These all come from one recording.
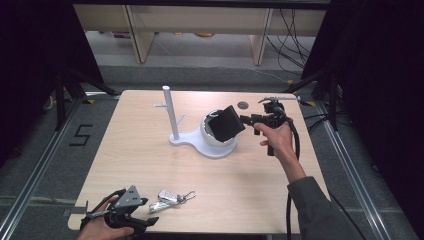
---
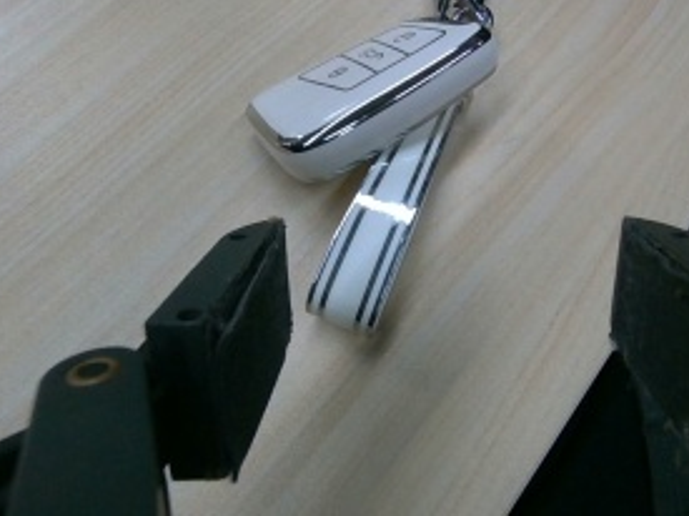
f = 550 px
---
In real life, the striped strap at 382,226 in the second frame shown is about 5.5cm long.
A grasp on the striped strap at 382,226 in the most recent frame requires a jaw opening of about 1.6cm.
